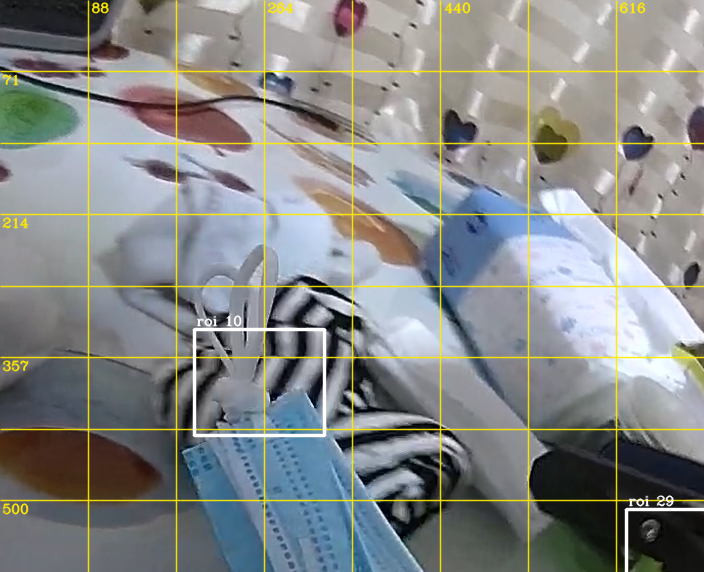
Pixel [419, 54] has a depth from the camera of 703mm.
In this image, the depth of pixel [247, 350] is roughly 164mm.
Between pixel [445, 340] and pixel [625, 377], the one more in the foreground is pixel [625, 377].
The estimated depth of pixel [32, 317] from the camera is 162mm.
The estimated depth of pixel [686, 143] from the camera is 813mm.
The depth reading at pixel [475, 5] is 661mm.
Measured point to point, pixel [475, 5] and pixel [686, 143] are 380mm apart.
